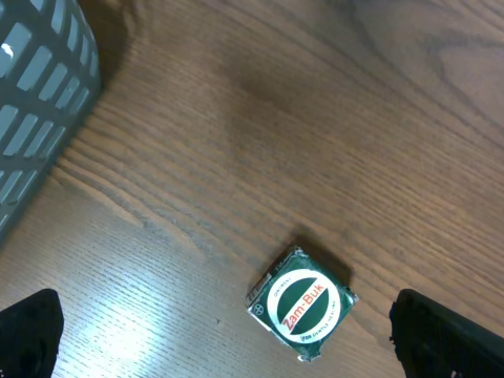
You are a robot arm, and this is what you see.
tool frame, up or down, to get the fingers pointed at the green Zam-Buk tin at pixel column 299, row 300 Move the gripper down.
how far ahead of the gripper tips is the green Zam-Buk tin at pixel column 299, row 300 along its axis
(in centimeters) Approximately 12.6 cm.
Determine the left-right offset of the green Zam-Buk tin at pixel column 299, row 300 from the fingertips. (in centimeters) Roughly 5.8 cm right.
